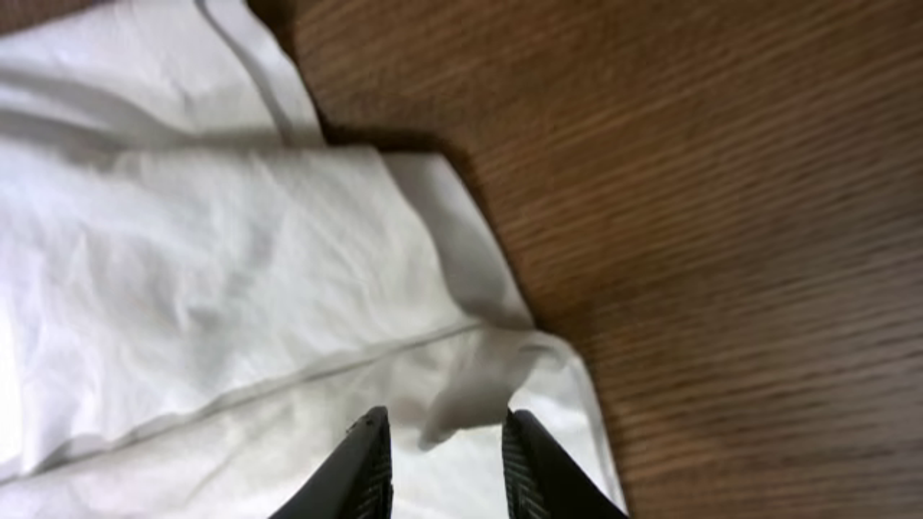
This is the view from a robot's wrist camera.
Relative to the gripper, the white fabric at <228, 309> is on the left.
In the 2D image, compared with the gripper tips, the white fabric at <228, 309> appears higher.
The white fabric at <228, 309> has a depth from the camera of 14 cm.
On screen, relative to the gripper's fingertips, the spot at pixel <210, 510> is lower.
